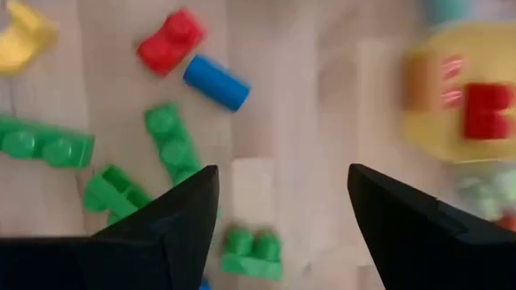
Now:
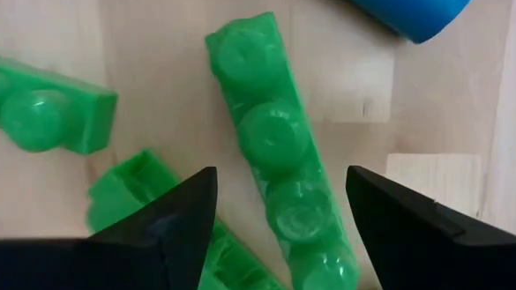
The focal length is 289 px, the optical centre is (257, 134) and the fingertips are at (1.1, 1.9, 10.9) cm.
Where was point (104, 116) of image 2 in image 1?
[89, 149]
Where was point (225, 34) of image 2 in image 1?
[151, 115]
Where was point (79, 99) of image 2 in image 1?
[79, 142]
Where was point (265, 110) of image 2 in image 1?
[170, 144]
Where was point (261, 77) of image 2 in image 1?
[167, 131]
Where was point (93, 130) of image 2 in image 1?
[84, 156]
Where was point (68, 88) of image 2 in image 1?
[73, 137]
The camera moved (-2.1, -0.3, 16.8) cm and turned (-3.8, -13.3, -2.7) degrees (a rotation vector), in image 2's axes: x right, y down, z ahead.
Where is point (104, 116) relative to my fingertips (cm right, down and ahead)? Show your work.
Match in image 1: (89, 149)
Lens distortion: small
Corrected for the turn = (89, 149) rotated by (3.8, 13.3, 2.7) degrees = (169, 124)
Parallax in x = 169 - 104 = 65 px
Pixels from centre = 169 - 257 = -88 px
Depth = (focal length * move right - pixels from centre * move ahead) / parallax = (289 * (-2.1) - (-88) * 16.8) / 65 = (-606.9 - (-1478.4)) / 65 = 871.5 / 65 = 13.4 cm
Right of the camera = (x - centre x) * depth / focal length = (104 - 257) * 13.4 / 289 = -7.1 cm
Down from the camera = (y - centre y) * depth / focal length = (116 - 134) * 13.4 / 289 = -0.8 cm
From the fingertips = (right, down, depth) - fingertips = (-7.1, -0.8, 13.4) - (1.1, 1.9, 10.9) = (-8.2, -2.7, 2.5) cm
Between the fingers? no
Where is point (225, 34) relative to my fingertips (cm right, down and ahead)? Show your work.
Match in image 1: (151, 115)
Lens distortion: small
Corrected for the turn = (151, 115) rotated by (3.8, 13.3, 2.7) degrees = (223, 94)
Parallax in y = 94 - 34 = 60 px
Pixels from centre = 94 - 134 = -40 px
Depth = (focal length * move down - pixels from centre * move ahead) / parallax = (289 * (-0.3) - (-40) * 16.8) / 60 = (-86.7 - (-672)) / 60 = 585.3 / 60 = 9.8 cm
Right of the camera = (x - centre x) * depth / focal length = (225 - 257) * 9.8 / 289 = -1.1 cm
Down from the camera = (y - centre y) * depth / focal length = (34 - 134) * 9.8 / 289 = -3.4 cm
From the fingertips = (right, down, depth) - fingertips = (-1.1, -3.4, 9.8) - (1.1, 1.9, 10.9) = (-2.2, -5.3, -1.1) cm
Between the fingers? no
